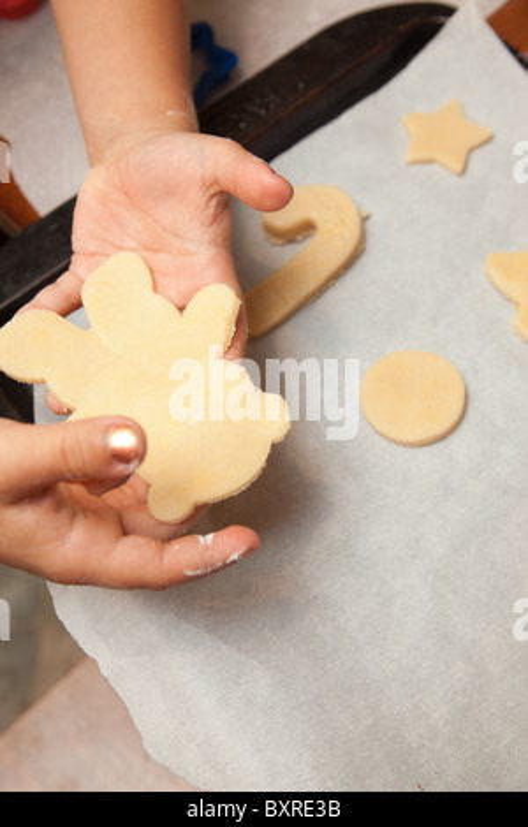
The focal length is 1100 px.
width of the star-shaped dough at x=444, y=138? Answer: 37 millimetres
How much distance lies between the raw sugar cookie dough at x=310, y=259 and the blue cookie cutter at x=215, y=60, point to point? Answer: 158 millimetres
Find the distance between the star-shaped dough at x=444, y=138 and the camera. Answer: 497 millimetres
